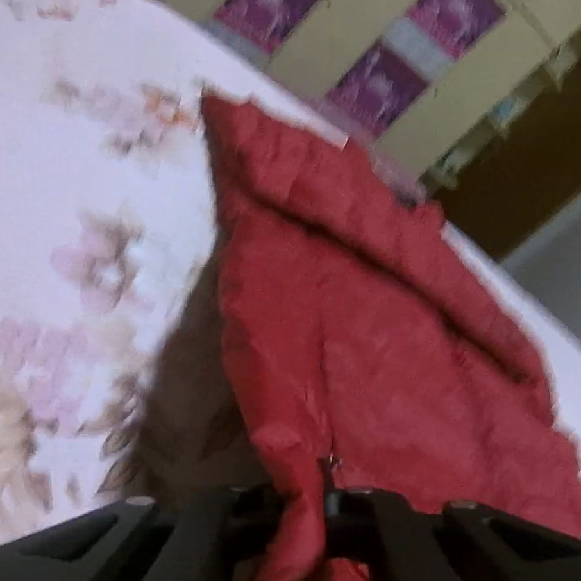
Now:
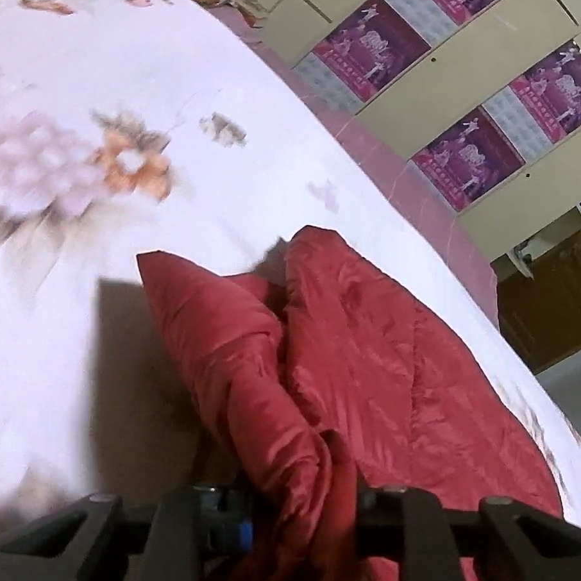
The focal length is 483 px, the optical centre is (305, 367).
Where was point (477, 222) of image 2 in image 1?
[396, 145]
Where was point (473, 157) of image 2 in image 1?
[381, 86]
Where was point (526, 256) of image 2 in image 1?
[448, 169]
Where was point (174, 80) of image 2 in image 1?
[153, 40]
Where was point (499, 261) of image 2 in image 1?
[424, 178]
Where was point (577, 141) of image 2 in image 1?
[476, 54]
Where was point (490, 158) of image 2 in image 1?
[397, 83]
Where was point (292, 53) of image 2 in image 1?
[195, 23]
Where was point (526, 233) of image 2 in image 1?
[444, 147]
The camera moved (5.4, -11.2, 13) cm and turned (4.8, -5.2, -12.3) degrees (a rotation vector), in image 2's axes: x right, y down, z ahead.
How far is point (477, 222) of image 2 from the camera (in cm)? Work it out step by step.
In image 1: (396, 145)
Lens distortion: too large to triangulate
Depth by eye ≈ 237.6 cm
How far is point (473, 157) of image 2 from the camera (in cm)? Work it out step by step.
In image 1: (381, 86)
Lens distortion: too large to triangulate
Depth by eye ≈ 214.8 cm
